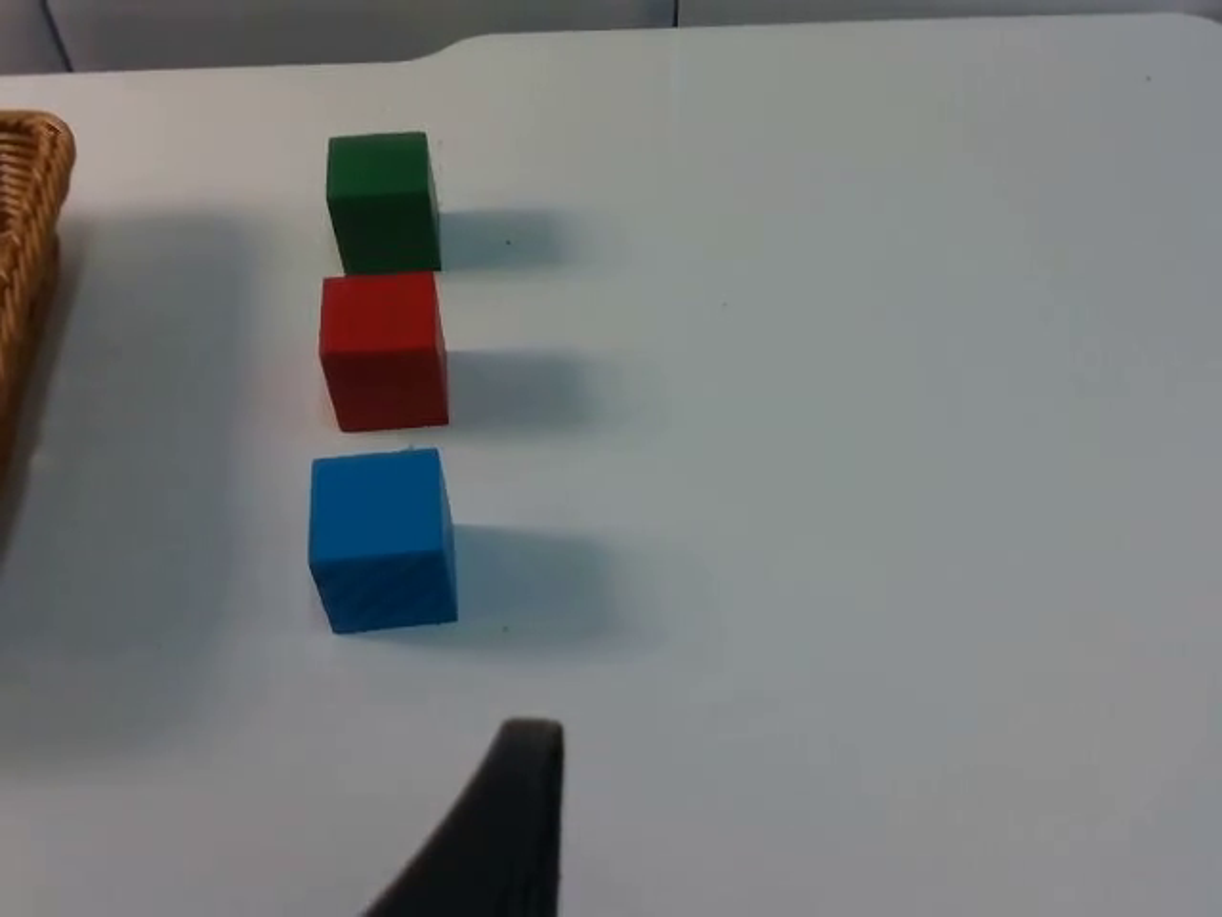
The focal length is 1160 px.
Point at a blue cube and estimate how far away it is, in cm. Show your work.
Pixel: (379, 507)
Endpoints: (372, 456), (388, 627)
Size in the image = √((388 - 372)² + (627 - 456)²) = 172 px
True size ≈ 6.7 cm
Depth = focal length × true size / size in the image = 1160 × 6.7 / 172 = 45.2 cm
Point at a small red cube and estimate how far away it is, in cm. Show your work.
Pixel: (379, 339)
Endpoints: (376, 275), (388, 428)
Size in the image = √((388 - 376)² + (428 - 275)²) = 153 px
True size ≈ 6.7 cm
Depth = focal length × true size / size in the image = 1160 × 6.7 / 153 = 50.8 cm
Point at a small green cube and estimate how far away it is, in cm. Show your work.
Pixel: (379, 172)
Endpoints: (329, 207), (434, 200)
Size in the image = √((434 - 329)² + (207 - 200)²) = 105 px
True size ≈ 4.9 cm
Depth = focal length × true size / size in the image = 1160 × 4.9 / 105 = 54.1 cm
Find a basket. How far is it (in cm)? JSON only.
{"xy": [35, 142], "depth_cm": 56.2}
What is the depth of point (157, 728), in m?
0.430
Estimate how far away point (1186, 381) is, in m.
0.542
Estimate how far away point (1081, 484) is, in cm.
50.2
